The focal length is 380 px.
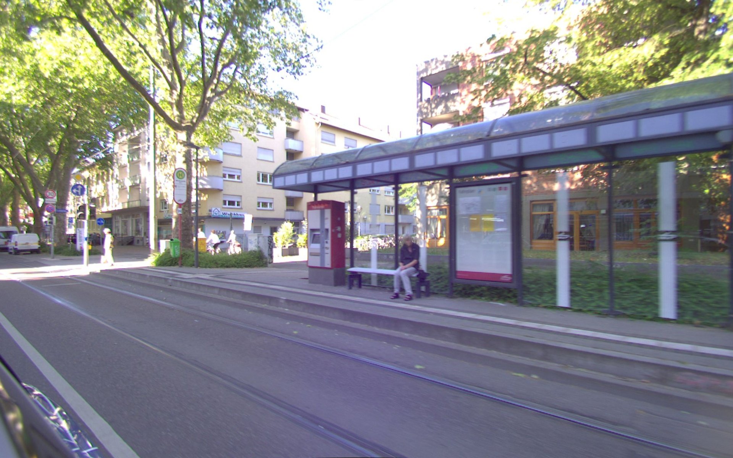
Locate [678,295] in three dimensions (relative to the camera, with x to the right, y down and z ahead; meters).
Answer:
(4.24, 0.88, 5.09)

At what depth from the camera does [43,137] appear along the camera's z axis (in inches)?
959

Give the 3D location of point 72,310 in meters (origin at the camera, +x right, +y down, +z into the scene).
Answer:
(-6.23, 1.73, 8.23)

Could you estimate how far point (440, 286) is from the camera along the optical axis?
26.0ft

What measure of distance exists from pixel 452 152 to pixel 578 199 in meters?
2.11

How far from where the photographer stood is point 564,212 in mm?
6016

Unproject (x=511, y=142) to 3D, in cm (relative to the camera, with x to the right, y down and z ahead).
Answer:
(206, -114, 522)

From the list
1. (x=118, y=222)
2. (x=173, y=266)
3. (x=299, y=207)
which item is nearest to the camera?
(x=173, y=266)

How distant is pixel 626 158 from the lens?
5453 mm

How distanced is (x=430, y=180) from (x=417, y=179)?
12.5 inches

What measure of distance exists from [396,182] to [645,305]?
474 cm

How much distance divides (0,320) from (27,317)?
14.7 inches

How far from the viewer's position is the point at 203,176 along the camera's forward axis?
38441mm

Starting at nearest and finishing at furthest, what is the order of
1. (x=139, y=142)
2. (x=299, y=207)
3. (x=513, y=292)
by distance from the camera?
(x=513, y=292) < (x=299, y=207) < (x=139, y=142)

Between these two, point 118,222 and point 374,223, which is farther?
point 118,222

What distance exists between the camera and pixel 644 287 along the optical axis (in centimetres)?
615

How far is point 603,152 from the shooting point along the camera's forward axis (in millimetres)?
5673

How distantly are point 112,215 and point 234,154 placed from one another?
24983mm

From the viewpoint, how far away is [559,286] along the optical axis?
6750mm

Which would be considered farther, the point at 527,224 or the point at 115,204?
the point at 115,204

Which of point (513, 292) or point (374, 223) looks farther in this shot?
point (374, 223)

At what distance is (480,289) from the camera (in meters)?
7.51

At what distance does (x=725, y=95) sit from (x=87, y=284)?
635 inches
